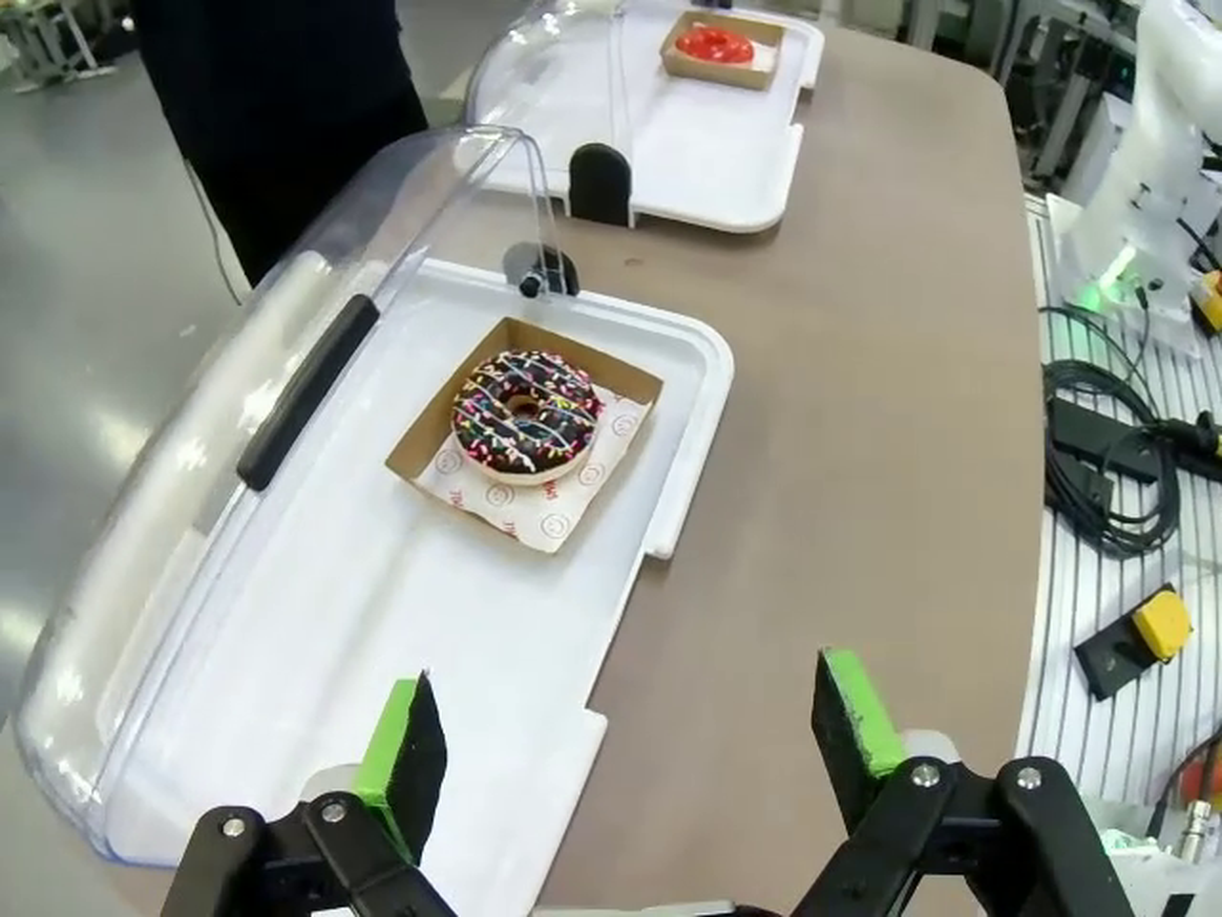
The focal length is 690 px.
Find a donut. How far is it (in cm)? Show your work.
Pixel: (527, 409)
Endpoints: (462, 384), (588, 448)
Size in the image = √((588 − 462)² + (448 − 384)²) = 141 px
Actual size ≈ 9.2 cm
Depth = focal length × actual size ÷ size in the image = 690 × 9.2 ÷ 141 = 45.0 cm
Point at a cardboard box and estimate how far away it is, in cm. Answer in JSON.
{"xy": [736, 75], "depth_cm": 66.7}
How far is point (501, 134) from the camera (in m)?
0.352
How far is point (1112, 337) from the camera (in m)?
0.694
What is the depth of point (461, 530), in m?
0.431
